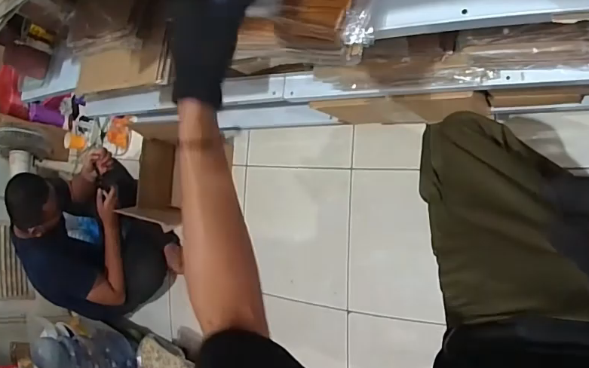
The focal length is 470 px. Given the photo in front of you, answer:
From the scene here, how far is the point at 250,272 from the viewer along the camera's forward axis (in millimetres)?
456

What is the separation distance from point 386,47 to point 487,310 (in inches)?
17.04

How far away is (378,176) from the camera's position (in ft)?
4.060

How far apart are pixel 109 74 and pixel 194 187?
1.723 ft

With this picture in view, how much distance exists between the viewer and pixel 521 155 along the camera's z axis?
0.660m

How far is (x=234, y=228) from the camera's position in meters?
0.436

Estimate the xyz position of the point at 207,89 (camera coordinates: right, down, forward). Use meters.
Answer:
(-0.082, -0.082, 0.415)

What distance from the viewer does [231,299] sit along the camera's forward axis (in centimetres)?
43.3

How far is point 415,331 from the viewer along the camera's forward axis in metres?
1.146

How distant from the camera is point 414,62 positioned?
0.716 m

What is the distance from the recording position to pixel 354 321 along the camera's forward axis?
1.270 meters

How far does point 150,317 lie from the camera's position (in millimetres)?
2176

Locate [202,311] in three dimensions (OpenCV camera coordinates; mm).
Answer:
(-94, 122, 429)

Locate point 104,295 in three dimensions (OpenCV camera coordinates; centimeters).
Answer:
(-74.1, 42.9, 162.2)

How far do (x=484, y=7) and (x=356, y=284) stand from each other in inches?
37.54
